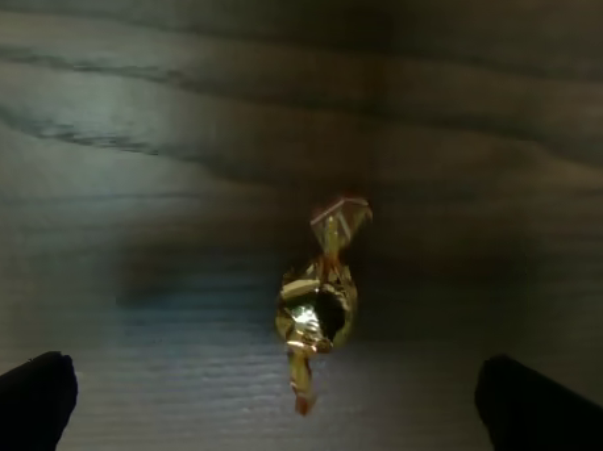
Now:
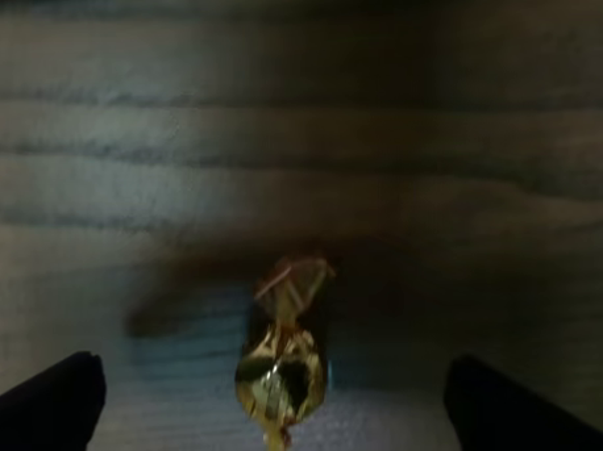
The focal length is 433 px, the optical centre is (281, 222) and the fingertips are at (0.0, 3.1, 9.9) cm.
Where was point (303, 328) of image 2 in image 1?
[342, 262]
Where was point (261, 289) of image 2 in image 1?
[314, 217]
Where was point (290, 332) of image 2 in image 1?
[331, 264]
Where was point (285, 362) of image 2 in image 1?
[327, 290]
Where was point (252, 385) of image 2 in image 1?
[291, 311]
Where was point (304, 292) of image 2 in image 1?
[350, 226]
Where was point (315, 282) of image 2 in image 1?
[357, 219]
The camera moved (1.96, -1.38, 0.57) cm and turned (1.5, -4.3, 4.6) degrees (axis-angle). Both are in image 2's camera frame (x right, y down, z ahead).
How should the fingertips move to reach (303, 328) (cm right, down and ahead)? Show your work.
Match in image 1: (342, 262)
Lens distortion: small
With the camera's turn undone = (342, 262) rotated by (-1.5, 4.3, -4.6) degrees = (379, 268)
Parallax in x = 379 - 303 = 76 px
Pixels from centre = 379 - 281 = 98 px
Depth = (focal length · move right - pixels from centre · move ahead) / parallax = (433 · 1.96 - 98 · 0.57) / 76 = (848.68 - 55.86) / 76 = 792.82 / 76 = 10.4 cm
Right of the camera = (x - centre x) · depth / focal length = (303 - 281) · 10.4 / 433 = 0.5 cm
Down from the camera = (y - centre y) · depth / focal length = (328 - 222) · 10.4 / 433 = 2.5 cm
From the fingertips = (right, down, depth) - fingertips = (0.5, 2.5, 10.4) - (0.0, 3.1, 9.9) = (0.5, -0.6, 0.5) cm
Between the fingers? maybe
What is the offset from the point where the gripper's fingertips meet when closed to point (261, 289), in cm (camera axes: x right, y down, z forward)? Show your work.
Match in image 1: (314, 217)
Lens distortion: small
With the camera's turn undone = (314, 217) rotated by (-1.5, 4.3, -4.6) degrees = (347, 224)
Parallax in x = 347 - 261 = 86 px
Pixels from centre = 347 - 281 = 66 px
Depth = (focal length · move right - pixels from centre · move ahead) / parallax = (433 · 1.96 - 66 · 0.57) / 86 = (848.68 - 37.62) / 86 = 811.06 / 86 = 9.4 cm
Right of the camera = (x - centre x) · depth / focal length = (261 - 281) · 9.4 / 433 = -0.4 cm
Down from the camera = (y - centre y) · depth / focal length = (289 - 222) · 9.4 / 433 = 1.5 cm
From the fingertips = (right, down, depth) - fingertips = (-0.4, 1.5, 9.4) - (0.0, 3.1, 9.9) = (-0.4, -1.6, -0.5) cm
Between the fingers? maybe
